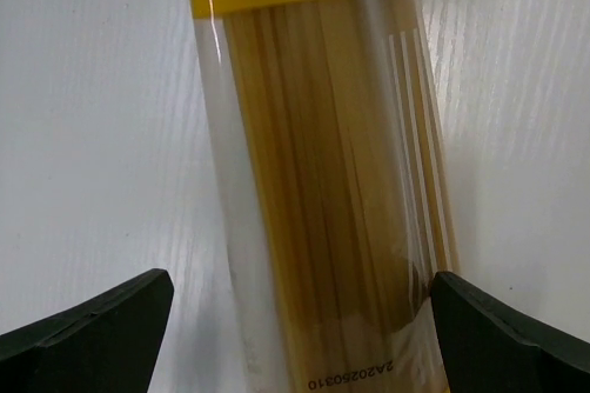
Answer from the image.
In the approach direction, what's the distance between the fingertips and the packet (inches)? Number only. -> 0.6
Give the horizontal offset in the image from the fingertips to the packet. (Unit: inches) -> 0.3 to the right
